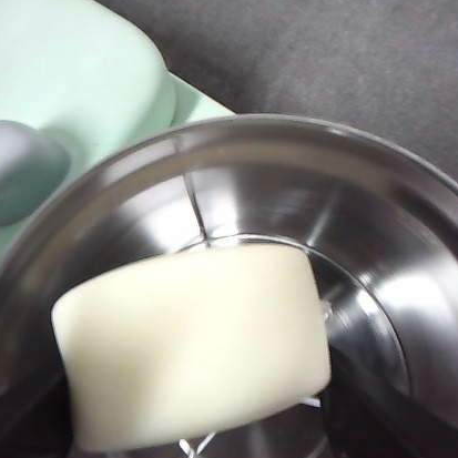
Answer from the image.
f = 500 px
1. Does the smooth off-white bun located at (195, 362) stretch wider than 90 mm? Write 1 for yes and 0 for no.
0
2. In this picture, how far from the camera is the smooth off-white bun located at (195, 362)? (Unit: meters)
0.106 m
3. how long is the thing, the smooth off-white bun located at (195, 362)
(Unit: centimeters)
5.9 cm
